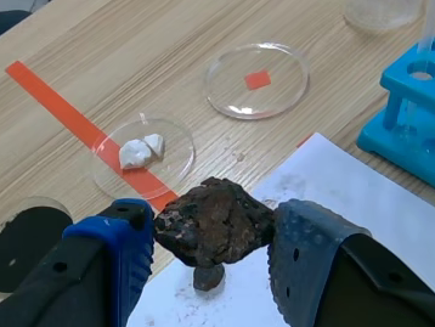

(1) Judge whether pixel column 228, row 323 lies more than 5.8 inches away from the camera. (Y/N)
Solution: Y
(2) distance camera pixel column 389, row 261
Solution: 4.1 inches
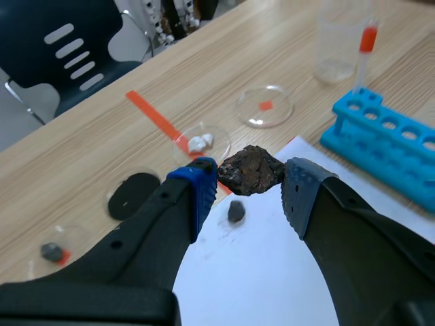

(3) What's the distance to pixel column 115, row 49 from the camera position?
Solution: 53.2 inches
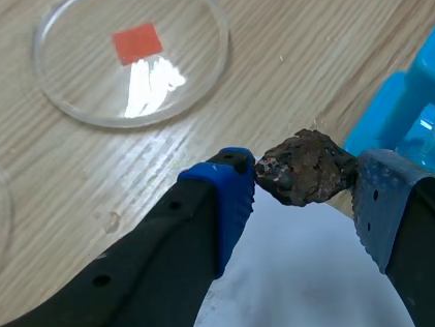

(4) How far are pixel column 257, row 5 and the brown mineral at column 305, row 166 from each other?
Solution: 4.7 inches
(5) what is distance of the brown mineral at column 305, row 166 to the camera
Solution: 4.7 inches
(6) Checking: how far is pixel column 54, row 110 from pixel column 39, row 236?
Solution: 2.2 inches
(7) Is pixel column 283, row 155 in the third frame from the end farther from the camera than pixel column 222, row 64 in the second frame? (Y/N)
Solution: N
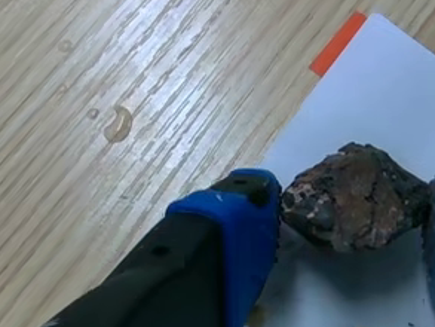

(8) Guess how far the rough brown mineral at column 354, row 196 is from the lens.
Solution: 4.7 inches
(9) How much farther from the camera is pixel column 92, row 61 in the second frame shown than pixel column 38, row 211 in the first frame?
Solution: 26.1 inches
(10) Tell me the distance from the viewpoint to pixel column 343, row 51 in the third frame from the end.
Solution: 16.1 inches
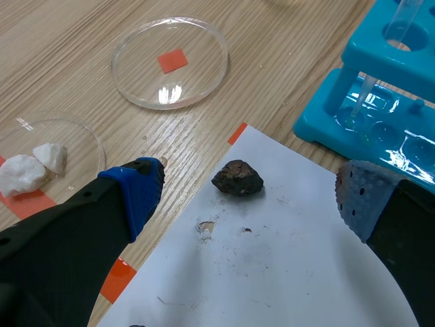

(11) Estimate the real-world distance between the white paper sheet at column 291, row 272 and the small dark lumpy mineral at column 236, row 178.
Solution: 2.3 inches
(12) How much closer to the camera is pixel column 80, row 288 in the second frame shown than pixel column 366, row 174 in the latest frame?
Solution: 1.6 inches
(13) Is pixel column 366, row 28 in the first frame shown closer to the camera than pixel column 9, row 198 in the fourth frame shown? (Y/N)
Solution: N
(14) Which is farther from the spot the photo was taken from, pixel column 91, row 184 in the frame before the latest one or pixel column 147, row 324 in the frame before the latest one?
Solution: pixel column 91, row 184 in the frame before the latest one
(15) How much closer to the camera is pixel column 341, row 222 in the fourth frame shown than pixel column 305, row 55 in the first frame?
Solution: 13.6 inches
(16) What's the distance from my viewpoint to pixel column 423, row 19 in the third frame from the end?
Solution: 7.8 inches
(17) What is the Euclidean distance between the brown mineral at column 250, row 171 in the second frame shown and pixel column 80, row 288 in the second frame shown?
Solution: 3.9 inches
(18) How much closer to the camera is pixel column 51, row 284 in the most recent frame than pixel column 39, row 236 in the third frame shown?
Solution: 3.8 inches
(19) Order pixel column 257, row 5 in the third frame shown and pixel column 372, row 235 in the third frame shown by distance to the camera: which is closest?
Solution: pixel column 372, row 235 in the third frame shown
